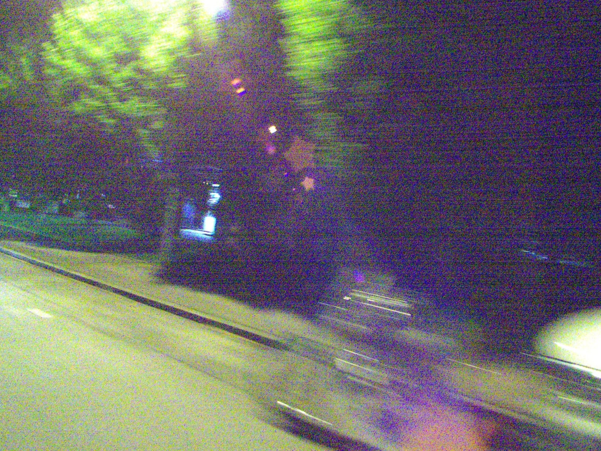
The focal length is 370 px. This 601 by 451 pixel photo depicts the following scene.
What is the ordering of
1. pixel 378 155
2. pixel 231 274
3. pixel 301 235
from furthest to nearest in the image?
pixel 301 235
pixel 231 274
pixel 378 155

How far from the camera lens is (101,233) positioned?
51.4 feet

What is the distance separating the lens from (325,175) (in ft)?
25.1

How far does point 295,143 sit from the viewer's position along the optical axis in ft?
26.8

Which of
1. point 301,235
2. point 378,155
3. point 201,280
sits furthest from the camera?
point 301,235

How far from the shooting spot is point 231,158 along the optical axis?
9.23m

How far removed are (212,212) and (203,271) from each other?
152cm

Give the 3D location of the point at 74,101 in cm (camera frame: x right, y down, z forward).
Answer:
(-639, -336, 1090)

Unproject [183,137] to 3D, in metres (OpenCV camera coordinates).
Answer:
(-2.79, -2.03, 9.06)

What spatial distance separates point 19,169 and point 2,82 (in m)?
3.10

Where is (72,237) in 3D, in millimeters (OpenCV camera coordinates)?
(-8377, 443, 14025)

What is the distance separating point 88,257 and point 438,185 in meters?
9.06

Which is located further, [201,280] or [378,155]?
[201,280]

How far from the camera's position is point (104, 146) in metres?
11.0

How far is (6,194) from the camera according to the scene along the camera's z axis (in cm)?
2155

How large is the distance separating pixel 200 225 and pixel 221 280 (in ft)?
82.3

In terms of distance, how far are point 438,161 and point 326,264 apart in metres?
6.57

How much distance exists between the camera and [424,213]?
6771 millimetres

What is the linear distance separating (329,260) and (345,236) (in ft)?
18.2

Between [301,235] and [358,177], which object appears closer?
[358,177]

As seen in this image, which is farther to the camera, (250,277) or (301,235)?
(301,235)

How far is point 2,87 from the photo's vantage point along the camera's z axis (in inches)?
549

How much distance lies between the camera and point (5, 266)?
8.19m
